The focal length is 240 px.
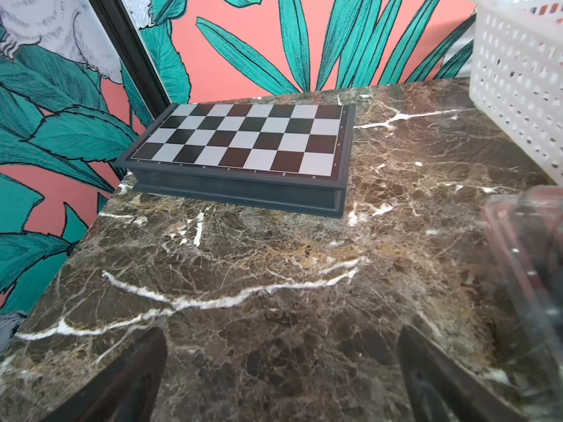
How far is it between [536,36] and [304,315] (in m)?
0.28

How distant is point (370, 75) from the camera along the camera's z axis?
0.38 meters

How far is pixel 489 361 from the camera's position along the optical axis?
0.472 ft

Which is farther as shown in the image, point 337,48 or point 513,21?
point 337,48

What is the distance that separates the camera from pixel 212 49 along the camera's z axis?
0.38 metres

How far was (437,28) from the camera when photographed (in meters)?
0.33

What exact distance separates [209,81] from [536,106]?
425mm

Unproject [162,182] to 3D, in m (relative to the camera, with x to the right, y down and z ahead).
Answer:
(-0.133, -0.030, 0.262)

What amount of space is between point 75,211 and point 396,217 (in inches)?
14.75

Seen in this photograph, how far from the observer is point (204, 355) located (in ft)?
0.55

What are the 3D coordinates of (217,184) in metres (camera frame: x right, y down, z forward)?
(-0.066, -0.025, 0.241)

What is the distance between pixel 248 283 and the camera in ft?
0.64

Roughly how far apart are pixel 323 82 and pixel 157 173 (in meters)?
0.30

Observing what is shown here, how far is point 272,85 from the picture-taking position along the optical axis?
40.6 cm

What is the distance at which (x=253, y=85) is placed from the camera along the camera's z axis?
0.41 metres

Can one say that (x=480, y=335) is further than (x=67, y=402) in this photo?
Yes

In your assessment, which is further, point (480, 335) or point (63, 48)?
point (63, 48)
